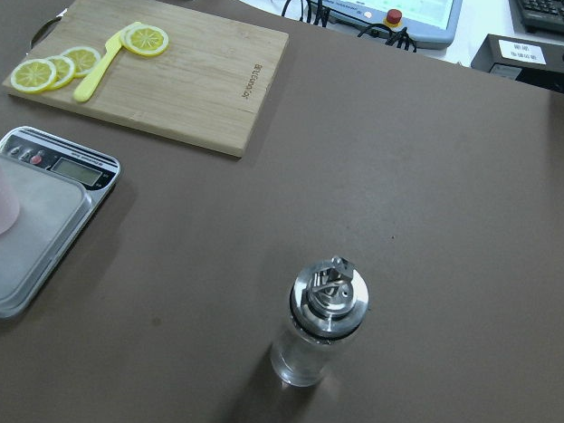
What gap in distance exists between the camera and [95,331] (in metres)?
0.410

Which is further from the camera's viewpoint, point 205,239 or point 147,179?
point 147,179

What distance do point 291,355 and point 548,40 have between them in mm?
899

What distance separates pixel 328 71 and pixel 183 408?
1.600 ft

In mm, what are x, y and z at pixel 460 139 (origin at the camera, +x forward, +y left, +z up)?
(581, -247, 99)

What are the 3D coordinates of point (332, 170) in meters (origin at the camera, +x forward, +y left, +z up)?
(0.536, -0.065, 0.052)

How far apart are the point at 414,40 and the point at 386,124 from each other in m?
0.322

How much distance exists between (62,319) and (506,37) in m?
0.836

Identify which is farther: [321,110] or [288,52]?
[288,52]

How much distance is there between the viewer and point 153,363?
400 millimetres

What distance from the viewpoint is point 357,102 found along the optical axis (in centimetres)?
60.0

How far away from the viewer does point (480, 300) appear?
463mm

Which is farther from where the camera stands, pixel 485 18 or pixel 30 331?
pixel 485 18

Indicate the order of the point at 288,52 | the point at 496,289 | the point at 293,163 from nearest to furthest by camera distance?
the point at 496,289, the point at 293,163, the point at 288,52

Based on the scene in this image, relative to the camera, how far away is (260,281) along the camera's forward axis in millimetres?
451

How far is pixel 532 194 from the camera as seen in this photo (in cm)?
54.5

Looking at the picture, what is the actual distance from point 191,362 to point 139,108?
32.4 centimetres

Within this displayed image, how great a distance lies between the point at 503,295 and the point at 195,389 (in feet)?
1.132

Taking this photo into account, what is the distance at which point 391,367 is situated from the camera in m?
0.418

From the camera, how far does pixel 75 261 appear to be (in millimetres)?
444

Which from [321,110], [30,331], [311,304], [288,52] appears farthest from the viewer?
[288,52]

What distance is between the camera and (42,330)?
405 mm

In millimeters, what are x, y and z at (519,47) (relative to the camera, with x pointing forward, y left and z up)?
(754, -427, 295)
